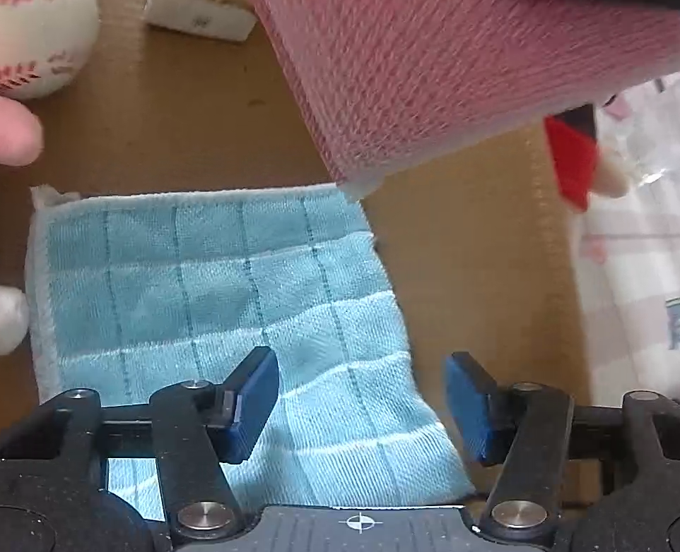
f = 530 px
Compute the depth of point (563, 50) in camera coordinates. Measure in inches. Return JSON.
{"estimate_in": 3.6}
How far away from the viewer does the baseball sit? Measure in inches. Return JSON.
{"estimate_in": 5.8}
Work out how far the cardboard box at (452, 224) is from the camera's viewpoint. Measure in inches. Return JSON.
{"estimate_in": 7.3}
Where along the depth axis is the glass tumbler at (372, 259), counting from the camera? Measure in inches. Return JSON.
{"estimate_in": null}
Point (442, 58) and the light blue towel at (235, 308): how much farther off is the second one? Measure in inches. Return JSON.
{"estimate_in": 3.8}
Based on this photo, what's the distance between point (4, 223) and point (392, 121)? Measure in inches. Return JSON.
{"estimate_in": 5.7}
